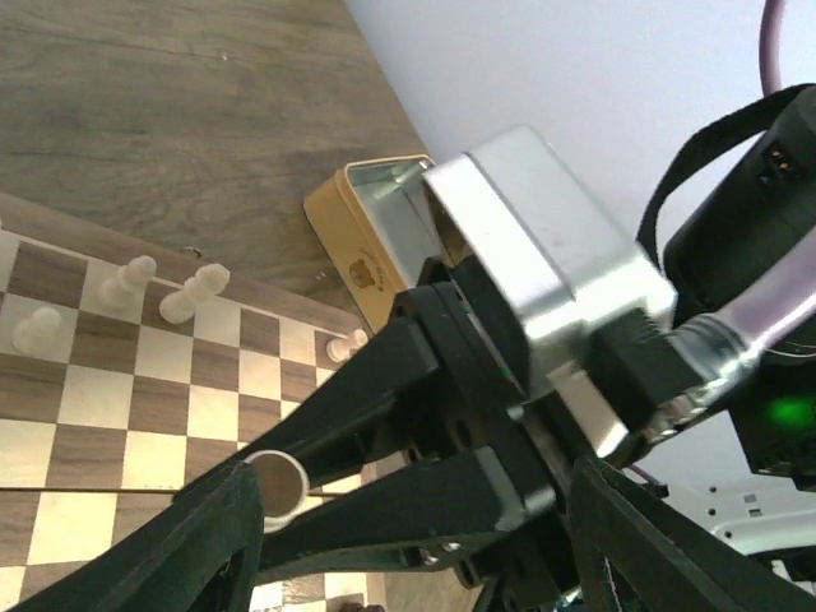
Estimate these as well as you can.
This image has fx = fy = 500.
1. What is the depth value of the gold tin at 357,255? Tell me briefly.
Looks like 446 millimeters.
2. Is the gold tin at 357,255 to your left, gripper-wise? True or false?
True.
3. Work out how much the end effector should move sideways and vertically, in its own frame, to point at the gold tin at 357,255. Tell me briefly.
Go 50 millimeters left and 72 millimeters down.
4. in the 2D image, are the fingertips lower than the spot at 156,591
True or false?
False.
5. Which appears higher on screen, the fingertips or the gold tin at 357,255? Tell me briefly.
The gold tin at 357,255 is higher in the picture.
